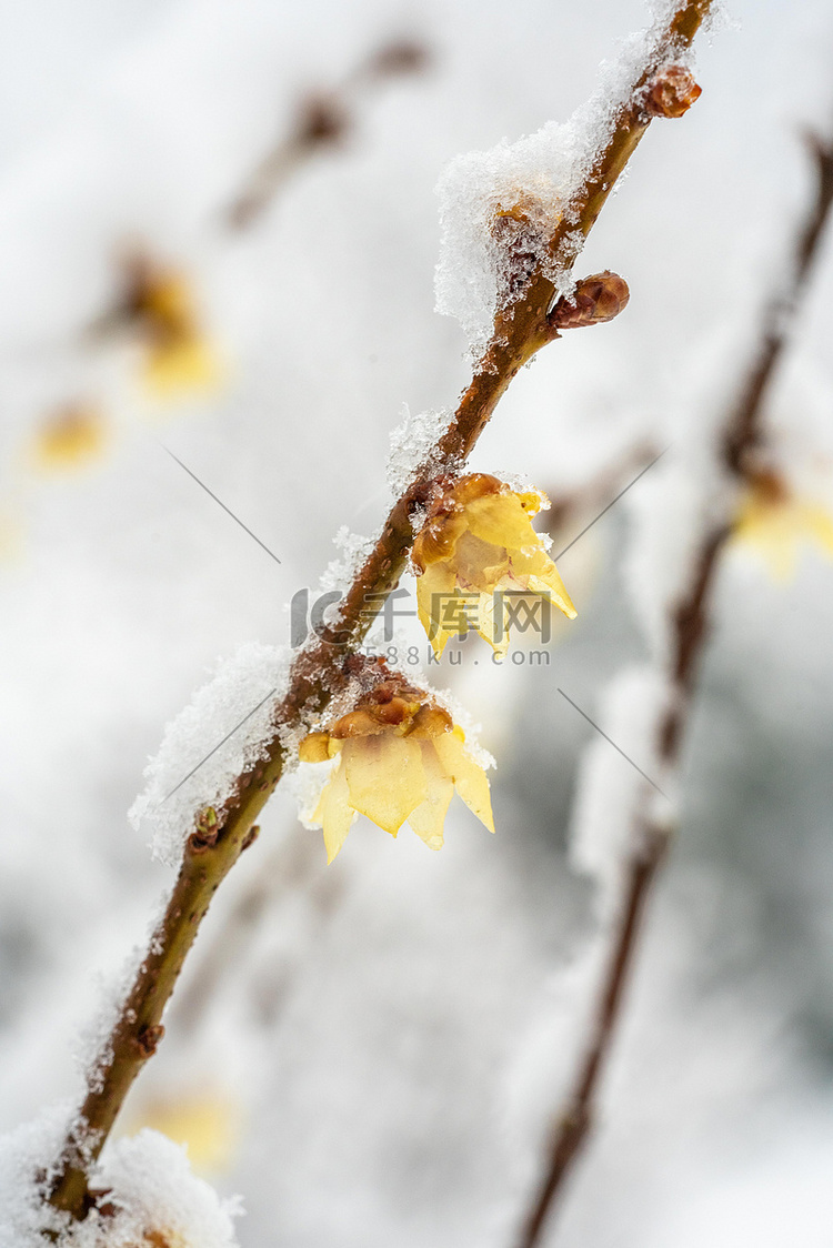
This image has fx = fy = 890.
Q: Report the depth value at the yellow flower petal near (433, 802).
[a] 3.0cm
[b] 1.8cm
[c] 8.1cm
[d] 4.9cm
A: [c] 8.1cm
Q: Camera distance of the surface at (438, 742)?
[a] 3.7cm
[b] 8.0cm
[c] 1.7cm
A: [b] 8.0cm
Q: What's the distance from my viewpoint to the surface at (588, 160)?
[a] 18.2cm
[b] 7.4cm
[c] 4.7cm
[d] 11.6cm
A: [b] 7.4cm
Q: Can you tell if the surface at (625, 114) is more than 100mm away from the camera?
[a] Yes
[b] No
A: [b] No
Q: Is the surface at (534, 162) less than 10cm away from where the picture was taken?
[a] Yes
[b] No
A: [a] Yes
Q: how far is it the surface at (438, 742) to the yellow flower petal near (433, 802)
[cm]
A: 0.6cm
